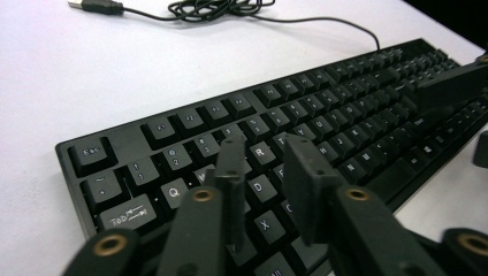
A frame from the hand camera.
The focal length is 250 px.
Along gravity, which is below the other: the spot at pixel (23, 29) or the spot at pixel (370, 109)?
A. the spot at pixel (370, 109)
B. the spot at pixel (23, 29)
B
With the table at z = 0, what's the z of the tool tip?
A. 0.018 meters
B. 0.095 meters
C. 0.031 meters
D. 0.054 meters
D
